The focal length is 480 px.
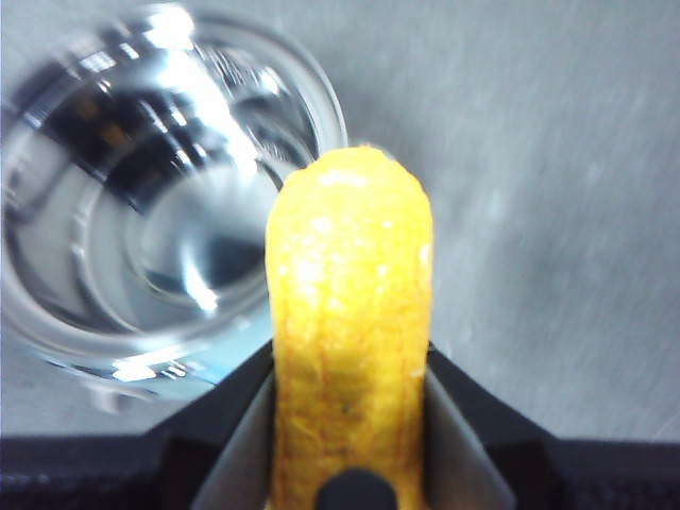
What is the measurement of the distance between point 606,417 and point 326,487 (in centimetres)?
32.1

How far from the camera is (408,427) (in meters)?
0.101

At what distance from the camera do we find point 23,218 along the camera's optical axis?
0.305 m

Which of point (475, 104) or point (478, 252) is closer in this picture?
point (478, 252)

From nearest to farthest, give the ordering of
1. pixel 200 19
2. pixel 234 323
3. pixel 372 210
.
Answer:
pixel 372 210
pixel 234 323
pixel 200 19

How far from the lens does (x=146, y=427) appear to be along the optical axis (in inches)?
14.36

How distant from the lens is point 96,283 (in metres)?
0.336

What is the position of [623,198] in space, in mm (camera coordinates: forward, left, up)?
(391, -223, 45)

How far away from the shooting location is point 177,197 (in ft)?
1.253

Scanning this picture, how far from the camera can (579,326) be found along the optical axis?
0.361 meters

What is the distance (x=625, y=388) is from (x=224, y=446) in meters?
0.349

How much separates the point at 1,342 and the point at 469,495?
439mm

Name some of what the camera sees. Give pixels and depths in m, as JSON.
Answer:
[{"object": "corn", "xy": [351, 330], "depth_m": 0.094}]

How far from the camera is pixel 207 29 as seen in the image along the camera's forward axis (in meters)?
0.314

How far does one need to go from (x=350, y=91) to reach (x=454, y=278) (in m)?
0.201

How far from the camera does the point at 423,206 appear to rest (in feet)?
0.345

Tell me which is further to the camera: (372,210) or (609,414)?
(609,414)

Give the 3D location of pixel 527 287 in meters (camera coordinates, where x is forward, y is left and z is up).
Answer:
(0.374, -0.139, -0.026)
